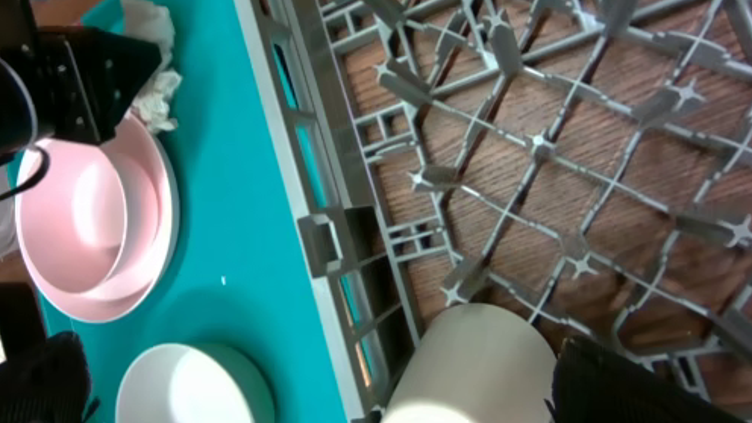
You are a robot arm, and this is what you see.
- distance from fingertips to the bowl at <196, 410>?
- The bowl at <196, 410> is located 33.4 centimetres from the end effector's fingertips.
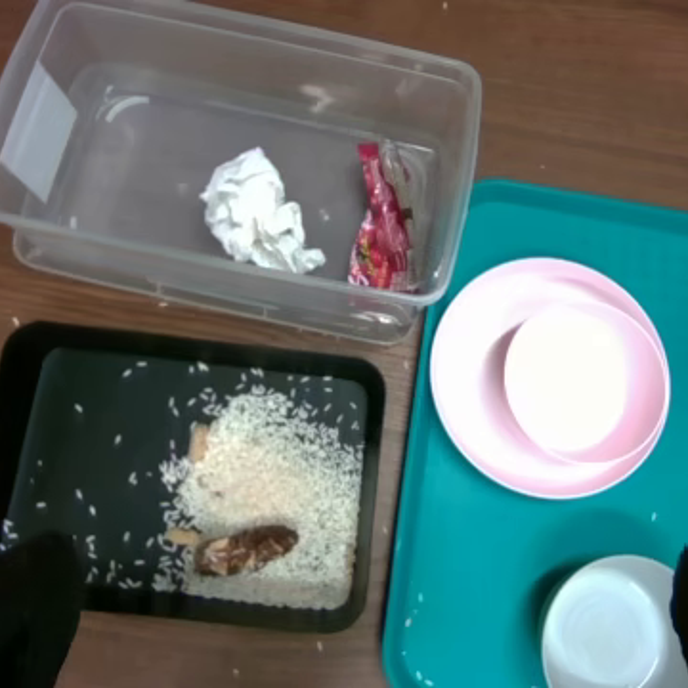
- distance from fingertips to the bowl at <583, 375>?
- The bowl at <583, 375> is located 41.6 centimetres from the end effector's fingertips.
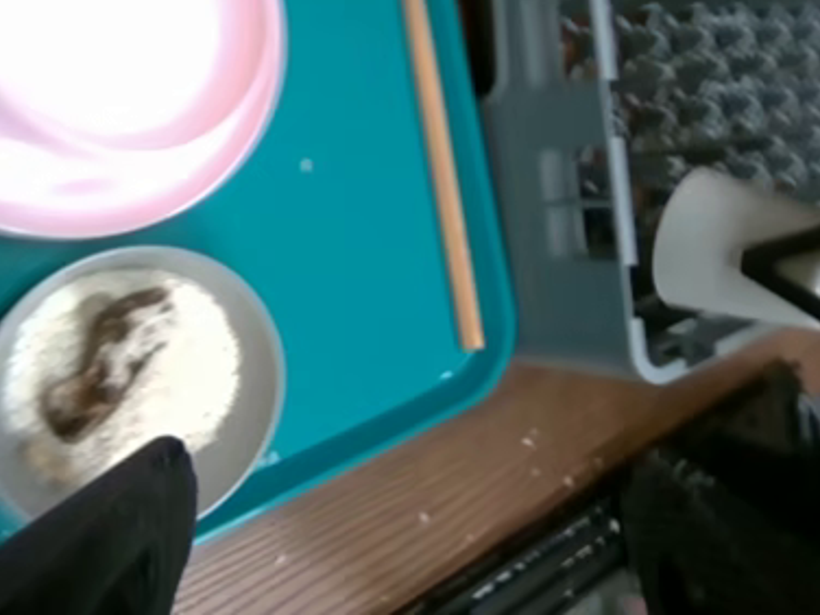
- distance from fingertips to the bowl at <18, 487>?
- The bowl at <18, 487> is located 25.2 centimetres from the end effector's fingertips.
